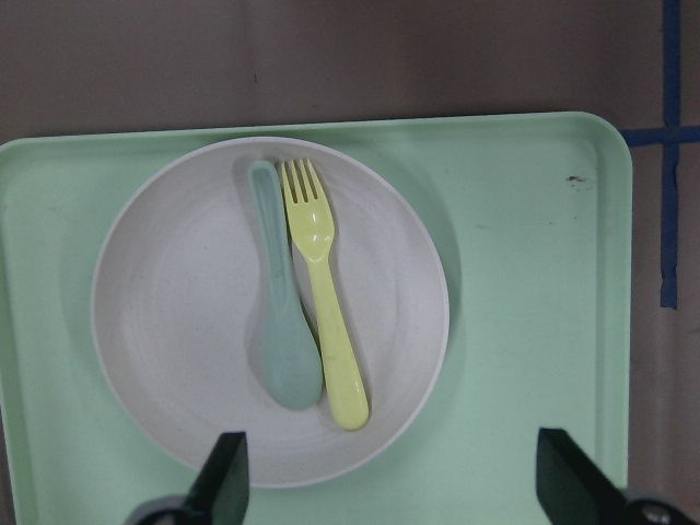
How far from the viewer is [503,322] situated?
310mm

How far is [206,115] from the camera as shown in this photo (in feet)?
0.970

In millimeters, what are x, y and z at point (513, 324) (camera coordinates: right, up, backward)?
(96, -40, -310)

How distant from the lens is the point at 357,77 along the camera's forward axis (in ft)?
0.964

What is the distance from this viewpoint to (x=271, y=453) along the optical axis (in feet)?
1.032

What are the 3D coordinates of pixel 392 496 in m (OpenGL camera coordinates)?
(0.022, -0.151, -0.321)

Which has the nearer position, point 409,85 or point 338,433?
point 409,85

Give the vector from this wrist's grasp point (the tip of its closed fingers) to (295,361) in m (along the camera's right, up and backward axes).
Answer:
(-0.047, -0.002, -0.144)

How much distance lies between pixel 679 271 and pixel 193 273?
11.63 inches

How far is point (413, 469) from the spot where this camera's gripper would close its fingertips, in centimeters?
17.8

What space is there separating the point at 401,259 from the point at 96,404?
207mm

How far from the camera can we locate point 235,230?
299 mm

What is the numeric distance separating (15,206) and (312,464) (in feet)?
0.770

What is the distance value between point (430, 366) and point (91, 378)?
0.677 ft

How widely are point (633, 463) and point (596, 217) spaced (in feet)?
0.526

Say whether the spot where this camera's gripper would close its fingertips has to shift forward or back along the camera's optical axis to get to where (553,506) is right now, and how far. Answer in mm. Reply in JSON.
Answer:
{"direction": "back", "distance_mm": 25}

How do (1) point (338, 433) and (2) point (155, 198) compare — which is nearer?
(2) point (155, 198)

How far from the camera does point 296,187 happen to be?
0.947ft

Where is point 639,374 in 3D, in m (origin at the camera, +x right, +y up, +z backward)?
(0.176, -0.072, -0.315)

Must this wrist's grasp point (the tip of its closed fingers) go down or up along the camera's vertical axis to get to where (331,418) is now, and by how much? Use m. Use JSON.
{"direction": "down", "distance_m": 0.039}

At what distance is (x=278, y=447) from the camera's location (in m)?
0.316

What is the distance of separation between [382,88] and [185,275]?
0.160 meters

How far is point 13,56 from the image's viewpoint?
29.0 centimetres

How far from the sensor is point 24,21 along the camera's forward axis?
288 millimetres

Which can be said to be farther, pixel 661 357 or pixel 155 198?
pixel 661 357
